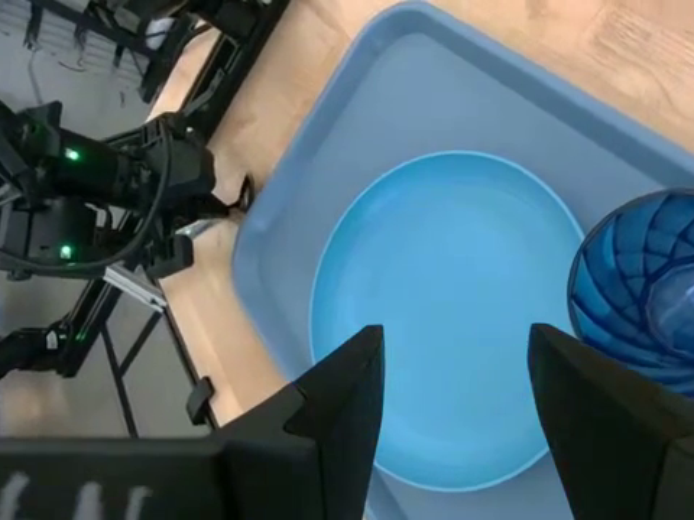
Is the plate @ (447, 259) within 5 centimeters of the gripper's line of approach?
no
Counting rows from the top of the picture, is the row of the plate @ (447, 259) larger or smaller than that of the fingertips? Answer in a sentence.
The row number is smaller for the plate @ (447, 259).
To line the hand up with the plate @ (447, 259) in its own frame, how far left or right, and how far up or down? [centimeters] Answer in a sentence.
Aligning the claw with the plate @ (447, 259) in gripper coordinates takes 2.0 centimeters right and 7.5 centimeters down.
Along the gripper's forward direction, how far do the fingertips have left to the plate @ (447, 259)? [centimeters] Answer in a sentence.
The approach-axis offset between the TCP and the plate @ (447, 259) is 25.8 centimeters.
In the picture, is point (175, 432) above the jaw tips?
No.
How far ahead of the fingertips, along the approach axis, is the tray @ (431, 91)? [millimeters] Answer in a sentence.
Depth-wise, along the approach, the tray @ (431, 91) lies in front of the fingers by 350 millimeters.
